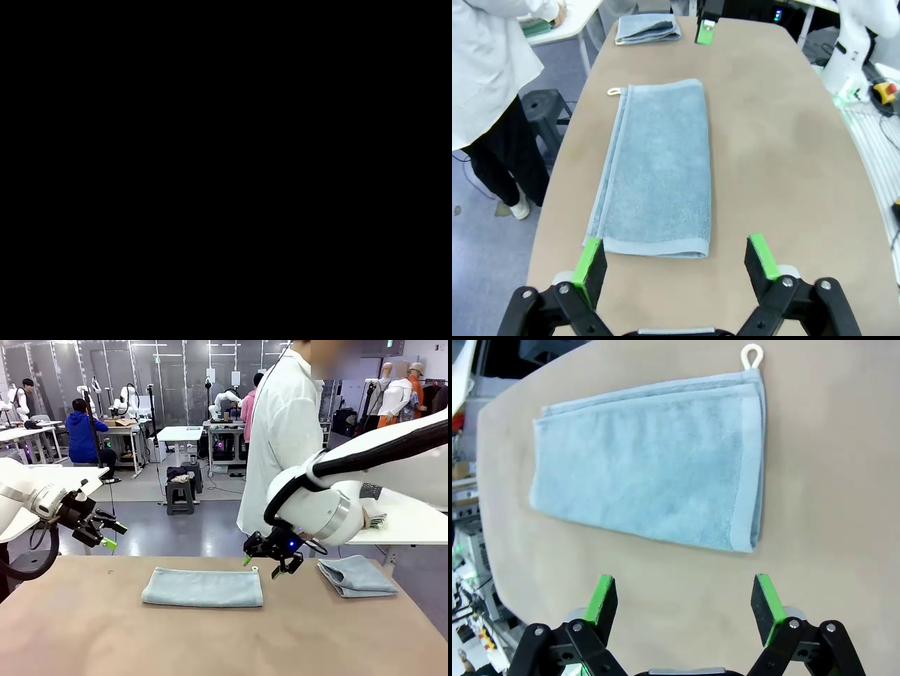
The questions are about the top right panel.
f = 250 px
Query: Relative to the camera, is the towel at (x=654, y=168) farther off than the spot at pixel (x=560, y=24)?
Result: No.
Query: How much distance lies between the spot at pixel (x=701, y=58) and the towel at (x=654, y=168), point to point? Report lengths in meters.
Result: I get 0.351 m.
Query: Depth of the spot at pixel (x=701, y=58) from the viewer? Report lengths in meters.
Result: It's roughly 0.596 m from the lens.
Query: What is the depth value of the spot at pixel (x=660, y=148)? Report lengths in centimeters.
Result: Roughly 43.1 cm.
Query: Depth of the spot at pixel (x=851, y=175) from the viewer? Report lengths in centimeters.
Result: The spot at pixel (x=851, y=175) sits about 40.3 cm away.
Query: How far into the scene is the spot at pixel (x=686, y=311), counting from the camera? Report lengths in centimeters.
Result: It's 28.9 cm away.
